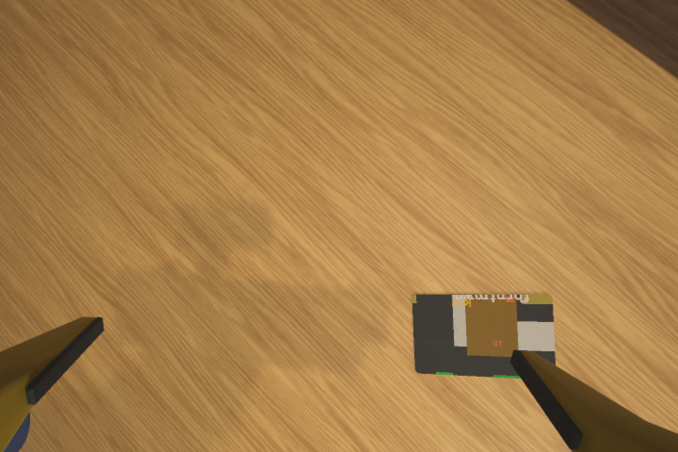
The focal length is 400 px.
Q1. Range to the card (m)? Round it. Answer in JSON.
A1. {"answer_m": 0.26}

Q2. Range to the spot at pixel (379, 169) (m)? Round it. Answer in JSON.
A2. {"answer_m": 0.28}

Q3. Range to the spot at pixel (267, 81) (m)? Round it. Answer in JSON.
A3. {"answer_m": 0.30}

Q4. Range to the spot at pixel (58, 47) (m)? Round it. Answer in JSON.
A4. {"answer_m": 0.35}

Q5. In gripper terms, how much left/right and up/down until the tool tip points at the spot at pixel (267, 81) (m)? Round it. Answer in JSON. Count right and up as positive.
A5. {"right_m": -0.04, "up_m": 0.07}

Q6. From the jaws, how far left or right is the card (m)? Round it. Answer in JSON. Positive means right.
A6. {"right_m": 0.11}

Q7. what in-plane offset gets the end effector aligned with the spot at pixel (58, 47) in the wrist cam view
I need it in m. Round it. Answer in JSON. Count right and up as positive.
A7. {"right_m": -0.23, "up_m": 0.10}

